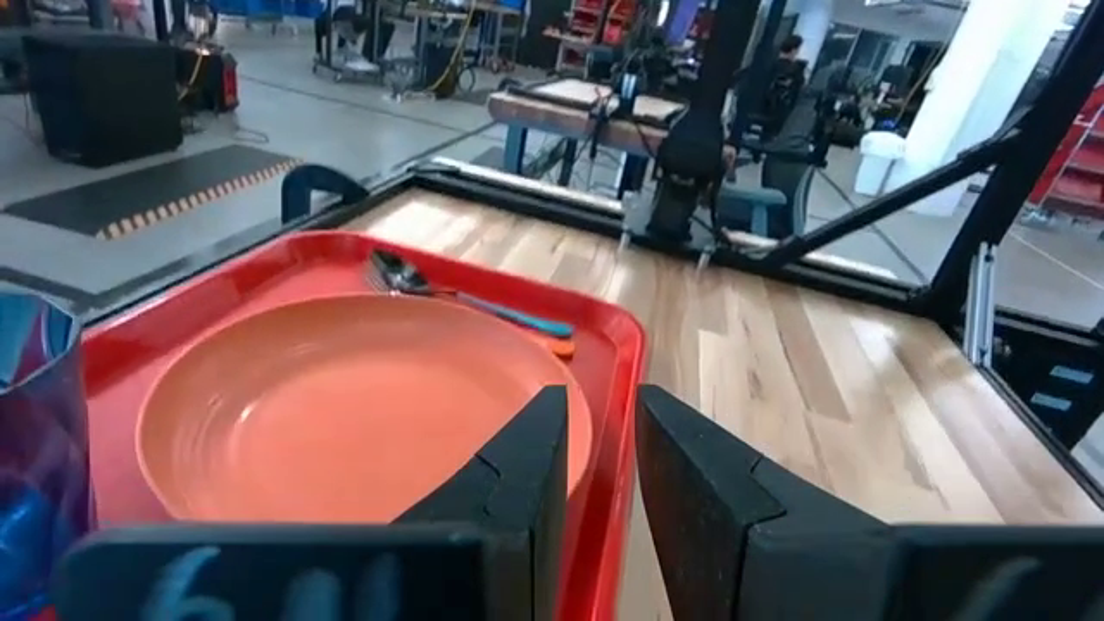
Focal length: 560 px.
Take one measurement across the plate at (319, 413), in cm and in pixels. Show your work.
Actual size: about 24.0 cm
Edges: (144, 407), (587, 407)
Size in pixels = 587 - 144 = 443 px
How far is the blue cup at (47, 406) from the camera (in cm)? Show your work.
Actual size: about 11.7 cm
Edges: (47, 301), (47, 587)
Size in pixels = 587 - 301 = 286 px
Distance = focal length * actual size / size in pixels = 560 * 11.7 / 286 = 22.9 cm
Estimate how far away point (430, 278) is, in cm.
54.7
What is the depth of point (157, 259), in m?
2.24
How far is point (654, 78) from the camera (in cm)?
209.2
